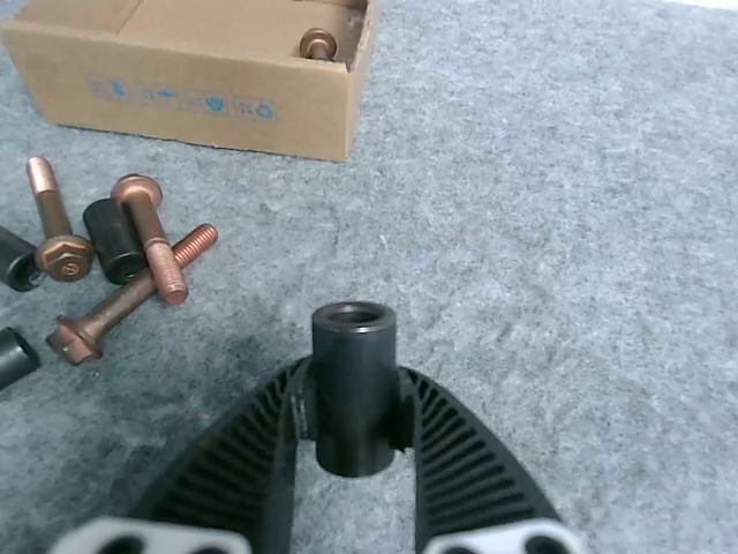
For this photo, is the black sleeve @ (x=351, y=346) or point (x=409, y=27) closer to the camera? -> Should be the black sleeve @ (x=351, y=346).
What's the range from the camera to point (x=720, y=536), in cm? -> 16 centimetres.
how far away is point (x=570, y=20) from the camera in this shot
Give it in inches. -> Roughly 14 inches.
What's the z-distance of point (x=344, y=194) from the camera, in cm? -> 24 centimetres from the camera.
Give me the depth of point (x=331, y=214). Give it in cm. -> Point (x=331, y=214) sits about 24 centimetres away.
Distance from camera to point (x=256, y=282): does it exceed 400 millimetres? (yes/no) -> No
